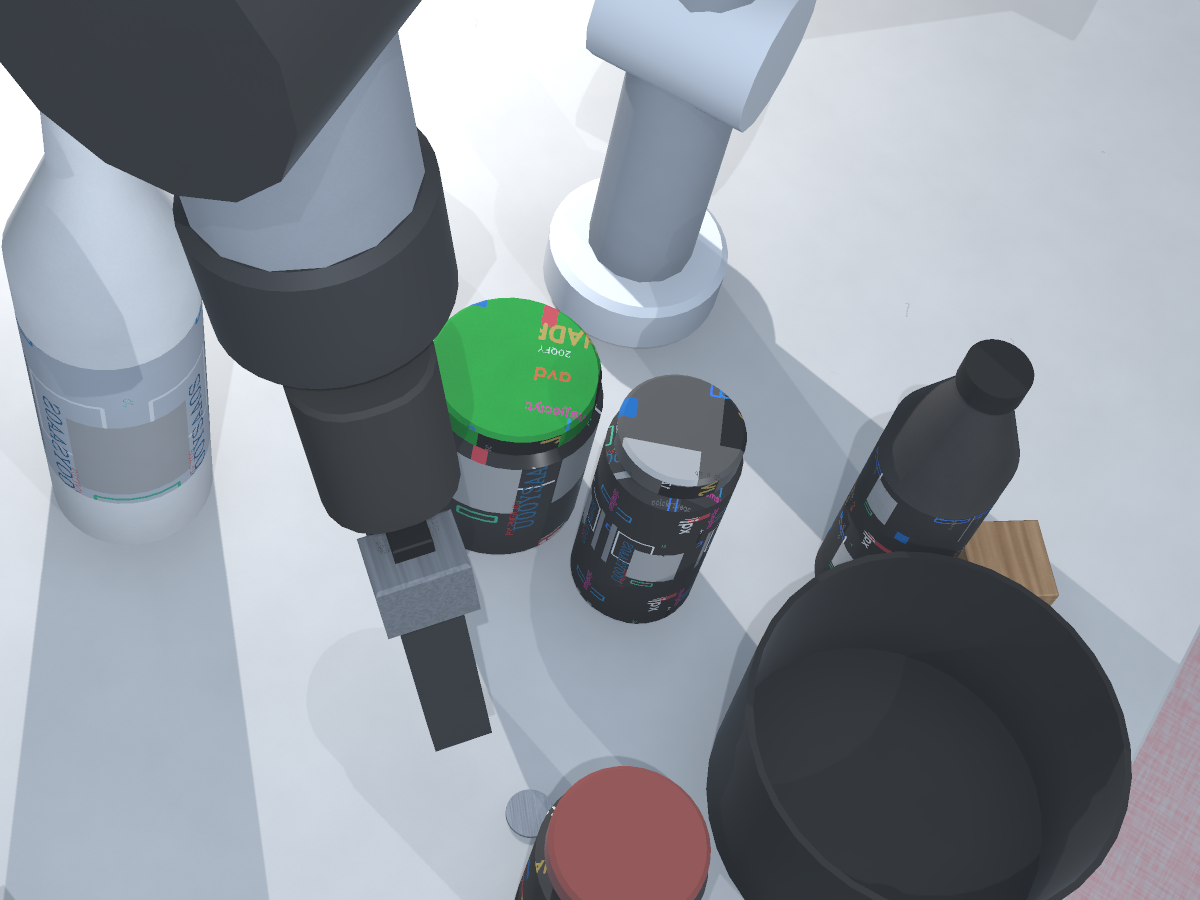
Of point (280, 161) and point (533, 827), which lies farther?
point (533, 827)

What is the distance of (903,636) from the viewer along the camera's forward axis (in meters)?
0.85

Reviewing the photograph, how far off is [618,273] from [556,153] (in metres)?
0.12

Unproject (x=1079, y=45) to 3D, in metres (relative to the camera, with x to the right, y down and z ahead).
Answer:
(0.308, -0.260, 1.126)

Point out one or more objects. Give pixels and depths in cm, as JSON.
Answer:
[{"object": "bottle", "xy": [937, 462], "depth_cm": 76.1}]

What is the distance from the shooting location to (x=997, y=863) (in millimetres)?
819

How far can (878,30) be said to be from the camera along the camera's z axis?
3.624 feet

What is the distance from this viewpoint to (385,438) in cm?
42.6

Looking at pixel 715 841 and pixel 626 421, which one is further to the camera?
pixel 715 841

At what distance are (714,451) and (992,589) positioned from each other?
15.1cm

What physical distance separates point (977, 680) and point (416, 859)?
0.28 m

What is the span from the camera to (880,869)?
80.9 centimetres

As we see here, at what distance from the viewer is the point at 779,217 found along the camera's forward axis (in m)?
1.01

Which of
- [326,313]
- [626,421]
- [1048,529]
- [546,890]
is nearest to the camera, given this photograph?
[326,313]

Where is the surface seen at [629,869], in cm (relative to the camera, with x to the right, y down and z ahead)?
(1.2, 16.4, 68.5)

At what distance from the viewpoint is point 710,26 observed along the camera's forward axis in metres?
0.77

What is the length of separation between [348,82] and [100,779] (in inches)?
20.40

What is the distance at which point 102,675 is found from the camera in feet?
2.64
